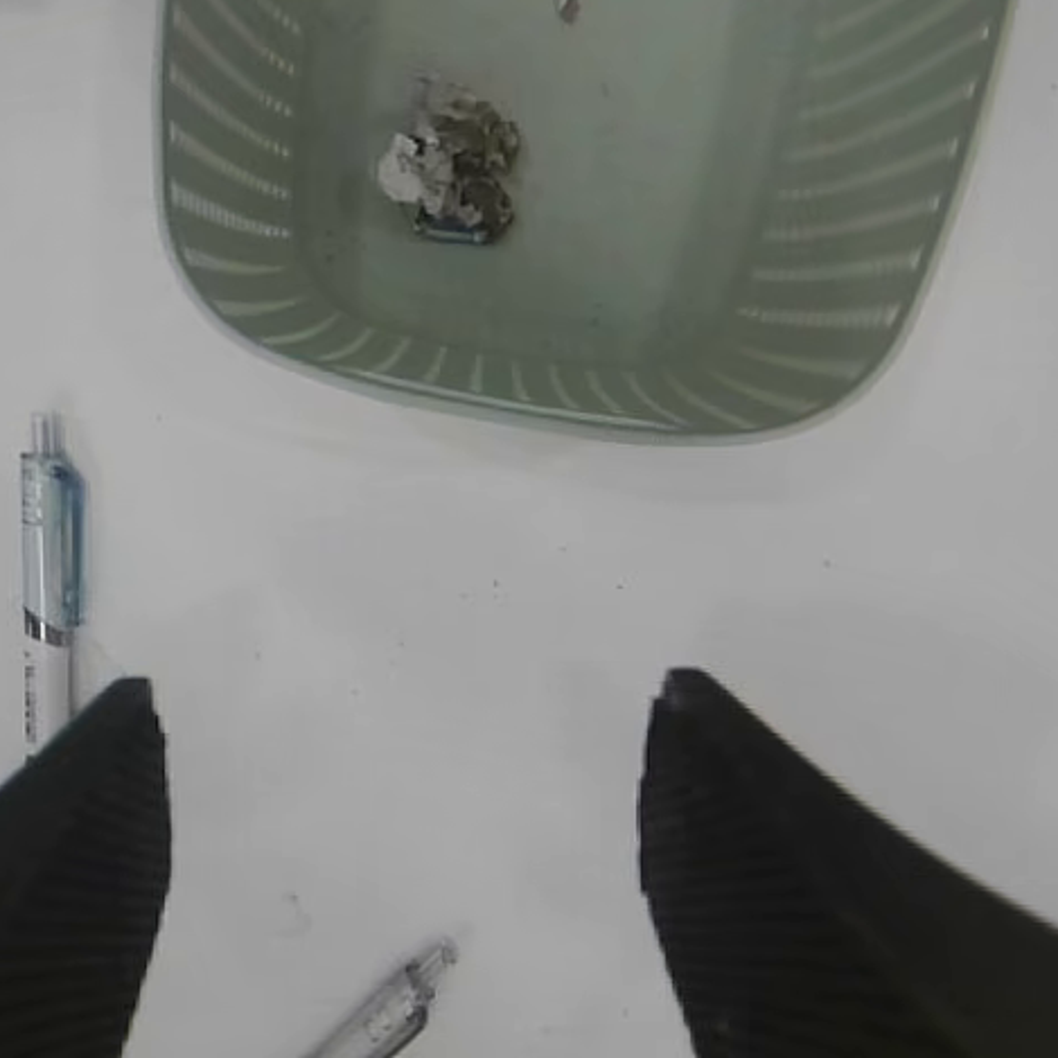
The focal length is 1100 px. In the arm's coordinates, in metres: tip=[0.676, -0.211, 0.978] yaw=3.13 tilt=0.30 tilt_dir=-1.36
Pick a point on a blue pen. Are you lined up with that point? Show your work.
Blue pen: at (50, 481)
Spot straight below the gripper: (430, 471)
Gap right in the image ~ -0.104 m
Gap up in the image ~ -0.002 m
Image right, in the arm's axes = (cos(yaw), sin(yaw)) = (cos(3.13), sin(3.13)) = (-1.000, 0.012)
Image up, in the arm's axes = (-sin(yaw), cos(yaw)) = (-0.012, -1.000)
Move = gap right * image right + gap up * image up = -0.104 * (-1.000, 0.012) + (-0.002) * (-0.012, -1.000) = (0.104, 0.001) m
Target = tip + move = (0.676, -0.211) + (0.104, 0.001) = (0.780, -0.210) m
Length of the move = sqrt(0.104**2 + 0.001**2) = 0.104 m
Lined up (within 0.02 m)? 0.104 >= 0.02, so no
